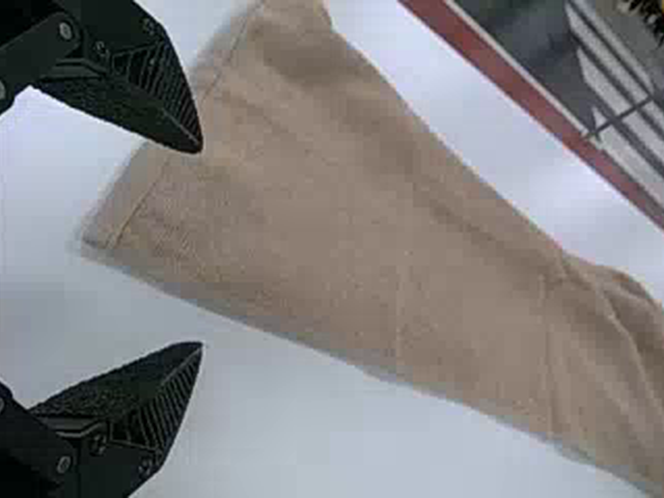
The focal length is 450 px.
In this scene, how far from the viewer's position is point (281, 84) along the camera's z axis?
36.6 centimetres

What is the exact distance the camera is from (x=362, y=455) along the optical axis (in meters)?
0.272

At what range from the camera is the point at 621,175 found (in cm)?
343.7

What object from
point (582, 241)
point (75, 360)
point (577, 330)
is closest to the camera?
point (75, 360)

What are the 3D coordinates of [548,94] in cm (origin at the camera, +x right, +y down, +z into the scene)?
(162.2, -115.8, 321.0)

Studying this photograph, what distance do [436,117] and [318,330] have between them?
30.7 centimetres

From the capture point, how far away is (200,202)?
282 mm

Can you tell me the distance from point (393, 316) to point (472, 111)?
0.333m

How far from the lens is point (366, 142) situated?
0.397m

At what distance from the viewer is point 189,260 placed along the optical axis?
263mm

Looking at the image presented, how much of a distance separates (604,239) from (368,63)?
1.482 ft

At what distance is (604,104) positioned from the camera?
13.161 feet

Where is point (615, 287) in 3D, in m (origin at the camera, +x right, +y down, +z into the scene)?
(0.374, 0.051, 0.560)

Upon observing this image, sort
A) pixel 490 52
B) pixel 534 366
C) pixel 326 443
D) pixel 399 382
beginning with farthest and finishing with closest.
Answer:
pixel 490 52 → pixel 534 366 → pixel 399 382 → pixel 326 443

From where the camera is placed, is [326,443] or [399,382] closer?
[326,443]

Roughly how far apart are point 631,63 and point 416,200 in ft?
22.844

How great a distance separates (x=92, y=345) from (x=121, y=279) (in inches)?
1.40

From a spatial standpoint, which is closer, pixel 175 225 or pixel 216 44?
pixel 175 225

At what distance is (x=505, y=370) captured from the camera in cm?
38.1

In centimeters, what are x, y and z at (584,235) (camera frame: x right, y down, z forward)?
(34.8, -1.9, 59.1)

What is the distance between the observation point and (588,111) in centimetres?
361.0

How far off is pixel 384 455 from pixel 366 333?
0.079 meters
